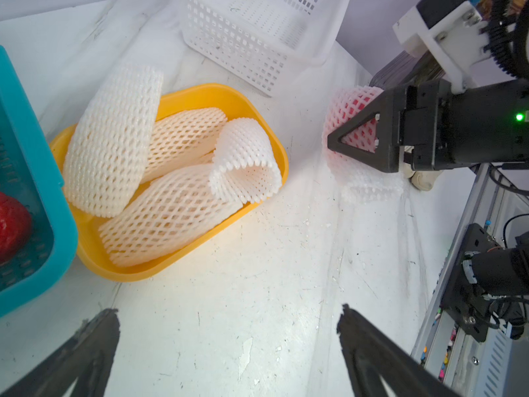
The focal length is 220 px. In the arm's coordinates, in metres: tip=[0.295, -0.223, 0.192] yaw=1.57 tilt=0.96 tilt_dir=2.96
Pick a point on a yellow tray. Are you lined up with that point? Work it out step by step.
Yellow tray: at (208, 95)
Spot straight below the gripper: (194, 318)
Offset right in the picture ≈ -0.006 m (as if seen from straight overhead; perspective puts the point's pixel right of the landing spot)
Offset up in the picture ≈ 0.250 m
Picture right, in the arm's axes = (cos(yaw), sin(yaw)) = (cos(1.57), sin(1.57)) = (0.001, 1.000)
Picture up, in the arm's axes = (-sin(yaw), cos(yaw)) = (-1.000, 0.001)
Move = offset right · picture right + offset up · picture up = -0.006 · (0.001, 1.000) + 0.250 · (-1.000, 0.001) = (-0.250, -0.006) m
Goal = tip + move = (0.295, -0.223) + (-0.250, -0.006) = (0.045, -0.229) m
Distance to move = √((-0.250)² + (-0.006)²) = 0.250 m
Lined up (within 0.02 m)? 0.250 ≥ 0.02, so no
